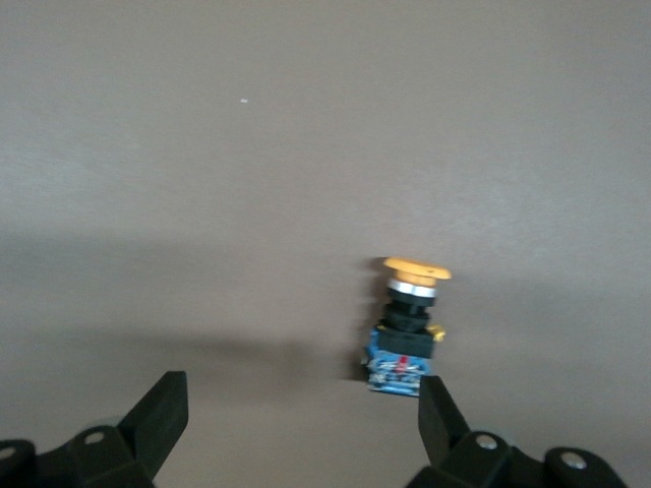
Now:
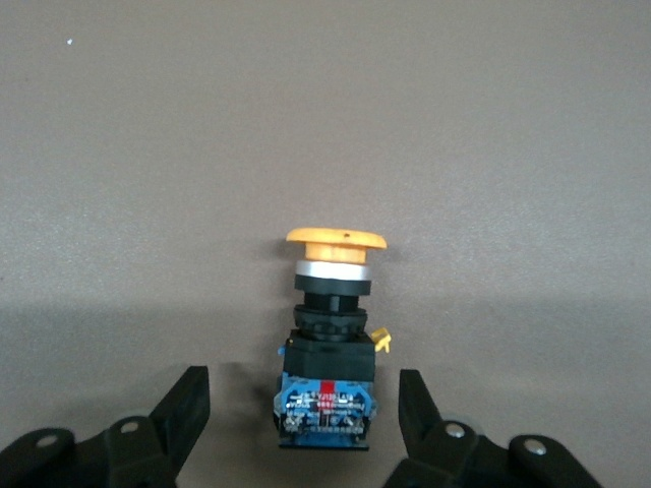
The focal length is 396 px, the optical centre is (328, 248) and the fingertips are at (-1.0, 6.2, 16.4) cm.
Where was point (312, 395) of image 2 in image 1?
[394, 363]
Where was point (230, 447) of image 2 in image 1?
[329, 389]
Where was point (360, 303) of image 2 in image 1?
[427, 309]
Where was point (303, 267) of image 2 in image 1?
[394, 284]
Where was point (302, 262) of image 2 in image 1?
[393, 280]
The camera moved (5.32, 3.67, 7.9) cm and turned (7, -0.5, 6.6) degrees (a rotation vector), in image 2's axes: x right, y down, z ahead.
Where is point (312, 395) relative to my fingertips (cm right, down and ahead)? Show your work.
Same point in image 1: (394, 363)
Lens distortion: small
With the camera's turn undone = (394, 363) rotated by (-7, 0.5, -6.6) degrees = (417, 409)
Parallax in x = 417 − 312 = 105 px
Pixels from centre = 417 − 328 = 89 px
Depth = (focal length × move right − pixels from centre × move ahead) ÷ parallax = (396 × 5.32 − 89 × 7.9) ÷ 105 = (2106.72 − 703.1) ÷ 105 = 1403.62 ÷ 105 = 13.4 cm
Right of the camera = (x − centre x) × depth ÷ focal length = (312 − 328) × 13.4 ÷ 396 = -0.5 cm
Down from the camera = (y − centre y) × depth ÷ focal length = (395 − 248) × 13.4 ÷ 396 = 5.0 cm
From the fingertips = (right, down, depth) − fingertips = (-0.5, 5.0, 13.4) − (-1.0, 6.2, 16.4) = (0.5, -1.2, -3.0) cm
Between the fingers? maybe
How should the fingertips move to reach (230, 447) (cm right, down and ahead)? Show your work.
Same point in image 1: (329, 389)
Lens distortion: small
With the camera's turn undone = (329, 389) rotated by (-7, 0.5, -6.6) degrees = (353, 445)
Parallax in x = 353 − 230 = 123 px
Pixels from centre = 353 − 328 = 25 px
Depth = (focal length × move right − pixels from centre × move ahead) ÷ parallax = (396 × 5.32 − 25 × 7.9) ÷ 123 = (2106.72 − 197.5) ÷ 123 = 1909.22 ÷ 123 = 15.5 cm
Right of the camera = (x − centre x) × depth ÷ focal length = (230 − 328) × 15.5 ÷ 396 = -3.8 cm
Down from the camera = (y − centre y) × depth ÷ focal length = (447 − 248) × 15.5 ÷ 396 = 7.8 cm
From the fingertips = (right, down, depth) − fingertips = (-3.8, 7.8, 15.5) − (-1.0, 6.2, 16.4) = (-2.8, 1.6, -0.9) cm
Between the fingers? maybe
